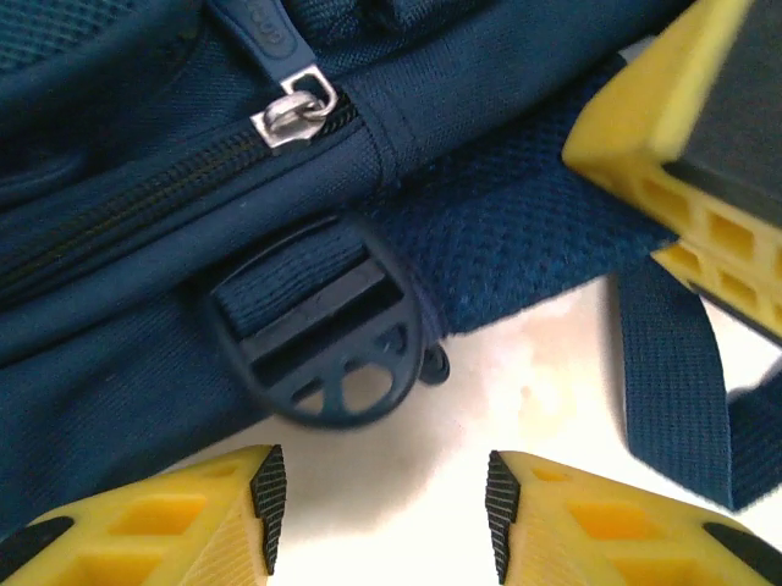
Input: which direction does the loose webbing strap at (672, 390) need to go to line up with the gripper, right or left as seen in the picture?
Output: left
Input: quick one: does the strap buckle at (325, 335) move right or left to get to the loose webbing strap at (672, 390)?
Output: right
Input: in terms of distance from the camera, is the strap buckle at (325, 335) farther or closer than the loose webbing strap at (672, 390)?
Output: closer
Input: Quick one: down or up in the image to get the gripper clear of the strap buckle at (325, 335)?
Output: down
